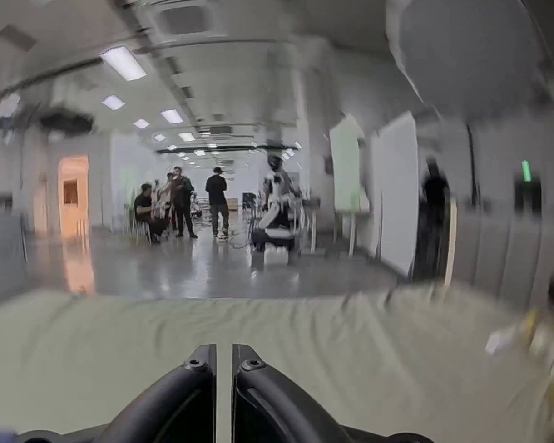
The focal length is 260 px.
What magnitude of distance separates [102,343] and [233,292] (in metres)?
2.02

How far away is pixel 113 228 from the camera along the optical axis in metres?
5.94

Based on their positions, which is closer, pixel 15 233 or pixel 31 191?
pixel 15 233

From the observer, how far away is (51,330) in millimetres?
484

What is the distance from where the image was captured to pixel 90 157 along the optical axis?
5655 mm

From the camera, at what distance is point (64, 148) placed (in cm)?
538.2

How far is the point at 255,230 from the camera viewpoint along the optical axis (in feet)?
13.91

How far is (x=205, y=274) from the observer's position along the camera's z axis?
3.01 meters

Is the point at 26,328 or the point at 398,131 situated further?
the point at 398,131

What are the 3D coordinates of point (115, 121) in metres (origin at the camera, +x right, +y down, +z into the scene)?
(-4.357, -2.893, 5.885)

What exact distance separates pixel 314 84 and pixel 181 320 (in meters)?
6.58

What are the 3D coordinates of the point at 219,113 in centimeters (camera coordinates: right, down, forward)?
(-158.4, -320.9, 710.0)

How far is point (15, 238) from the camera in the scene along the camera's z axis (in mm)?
1510

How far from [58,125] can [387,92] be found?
29.791 ft

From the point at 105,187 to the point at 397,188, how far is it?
21.840 ft

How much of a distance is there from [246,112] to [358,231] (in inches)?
199.76

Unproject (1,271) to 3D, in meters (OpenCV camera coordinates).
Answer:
(-2.358, 0.415, 1.315)

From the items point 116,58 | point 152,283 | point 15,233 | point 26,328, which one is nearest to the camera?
point 26,328

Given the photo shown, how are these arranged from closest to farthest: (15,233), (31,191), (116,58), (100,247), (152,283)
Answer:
(15,233) < (152,283) < (116,58) < (100,247) < (31,191)

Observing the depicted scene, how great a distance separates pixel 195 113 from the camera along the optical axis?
6.94m

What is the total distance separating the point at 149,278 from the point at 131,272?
37.8cm

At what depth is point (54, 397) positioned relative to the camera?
0.27 metres
